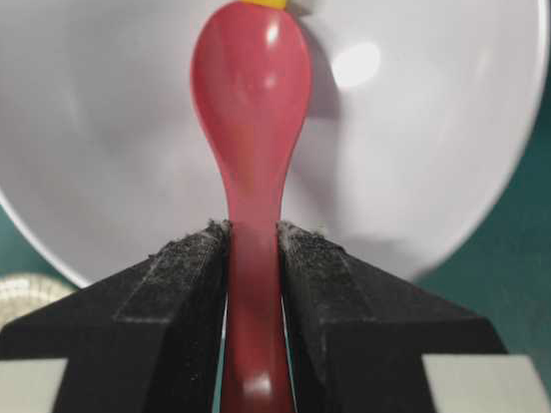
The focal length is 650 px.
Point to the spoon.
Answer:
[251,115]

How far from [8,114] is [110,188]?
3.6 cm

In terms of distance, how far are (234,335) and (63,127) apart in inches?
3.46

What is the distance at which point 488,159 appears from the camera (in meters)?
0.167

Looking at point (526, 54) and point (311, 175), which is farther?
point (311, 175)

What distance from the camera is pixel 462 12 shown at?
184 millimetres

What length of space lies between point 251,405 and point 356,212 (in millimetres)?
80

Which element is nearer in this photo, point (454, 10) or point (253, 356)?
point (253, 356)

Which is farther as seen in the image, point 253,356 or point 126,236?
point 126,236

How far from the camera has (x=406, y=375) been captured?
3.01 inches

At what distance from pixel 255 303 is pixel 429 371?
0.262ft

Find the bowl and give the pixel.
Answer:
[429,165]

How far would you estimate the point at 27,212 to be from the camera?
0.175 meters

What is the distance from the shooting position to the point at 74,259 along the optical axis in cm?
17.5

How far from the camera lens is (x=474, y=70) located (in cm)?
18.1

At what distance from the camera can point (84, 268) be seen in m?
0.175

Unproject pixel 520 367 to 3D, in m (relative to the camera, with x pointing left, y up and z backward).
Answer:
(-0.029, -0.019, -0.077)

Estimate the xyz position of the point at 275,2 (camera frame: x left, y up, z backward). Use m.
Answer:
(0.000, 0.062, -0.197)

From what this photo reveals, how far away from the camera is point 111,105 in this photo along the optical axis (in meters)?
0.207
